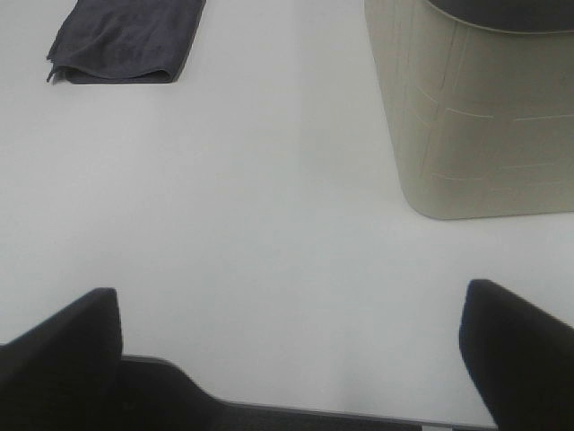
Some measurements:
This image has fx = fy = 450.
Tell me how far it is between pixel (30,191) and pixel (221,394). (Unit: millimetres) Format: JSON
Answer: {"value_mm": 264}
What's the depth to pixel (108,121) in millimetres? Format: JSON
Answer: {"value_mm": 466}
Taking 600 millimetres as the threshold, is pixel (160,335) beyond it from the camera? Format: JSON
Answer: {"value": false}
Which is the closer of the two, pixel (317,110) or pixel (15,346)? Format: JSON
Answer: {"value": "pixel (15,346)"}
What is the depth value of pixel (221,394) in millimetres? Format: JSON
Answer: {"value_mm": 312}
